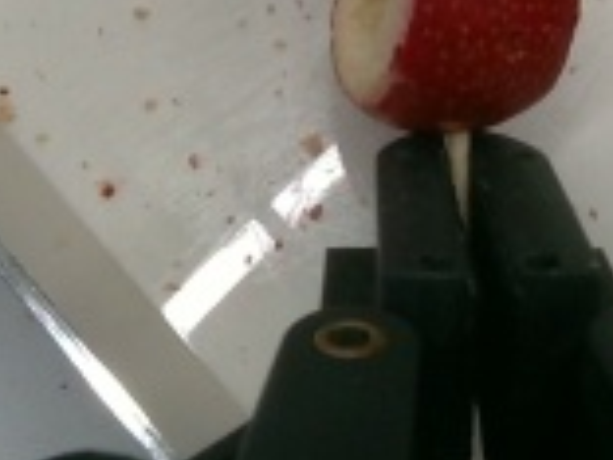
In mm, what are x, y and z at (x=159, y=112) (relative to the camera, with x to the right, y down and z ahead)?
(-20, -16, 117)

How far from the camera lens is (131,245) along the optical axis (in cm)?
11.3

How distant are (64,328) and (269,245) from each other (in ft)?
0.09

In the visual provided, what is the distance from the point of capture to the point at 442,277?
0.08 metres

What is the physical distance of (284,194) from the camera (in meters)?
0.11

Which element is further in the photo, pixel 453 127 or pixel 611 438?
pixel 453 127

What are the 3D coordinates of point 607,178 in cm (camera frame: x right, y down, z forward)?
(4.1, -0.7, 11.3)

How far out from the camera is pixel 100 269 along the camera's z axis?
4.38 inches

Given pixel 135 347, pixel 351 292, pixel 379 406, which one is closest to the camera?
pixel 379 406

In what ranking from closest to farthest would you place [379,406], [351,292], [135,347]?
1. [379,406]
2. [351,292]
3. [135,347]

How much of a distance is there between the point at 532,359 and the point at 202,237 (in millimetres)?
52

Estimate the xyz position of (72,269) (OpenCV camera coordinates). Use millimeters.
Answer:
(-29, 5, 110)

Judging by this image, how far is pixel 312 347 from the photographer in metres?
0.07

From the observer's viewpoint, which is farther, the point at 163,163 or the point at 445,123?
the point at 163,163

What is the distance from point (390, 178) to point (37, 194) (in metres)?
0.05

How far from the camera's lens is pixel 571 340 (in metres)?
0.07

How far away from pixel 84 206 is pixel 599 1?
0.08m

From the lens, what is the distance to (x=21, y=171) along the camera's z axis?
11.4 centimetres

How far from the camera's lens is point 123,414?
0.11m

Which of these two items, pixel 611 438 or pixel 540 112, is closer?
pixel 611 438

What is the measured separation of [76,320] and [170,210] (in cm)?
1.8

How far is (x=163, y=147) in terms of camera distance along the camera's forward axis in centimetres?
11.6

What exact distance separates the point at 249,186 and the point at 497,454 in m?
0.05
